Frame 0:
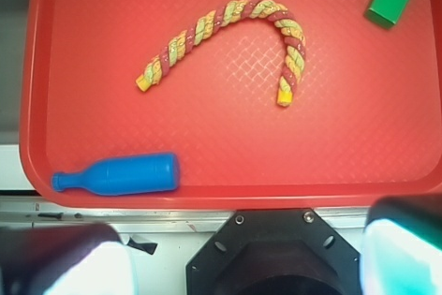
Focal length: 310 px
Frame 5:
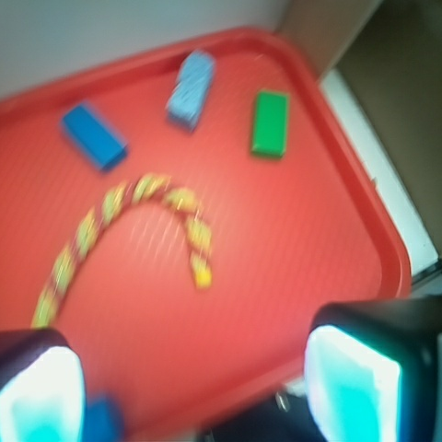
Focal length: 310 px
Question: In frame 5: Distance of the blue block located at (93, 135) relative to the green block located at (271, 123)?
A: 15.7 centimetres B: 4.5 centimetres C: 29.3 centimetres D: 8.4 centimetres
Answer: A: 15.7 centimetres

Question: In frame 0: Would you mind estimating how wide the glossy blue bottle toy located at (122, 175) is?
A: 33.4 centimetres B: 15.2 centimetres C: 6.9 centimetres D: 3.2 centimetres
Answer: D: 3.2 centimetres

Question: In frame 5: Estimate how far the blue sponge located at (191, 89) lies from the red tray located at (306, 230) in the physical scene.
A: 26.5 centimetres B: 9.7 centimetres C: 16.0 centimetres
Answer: C: 16.0 centimetres

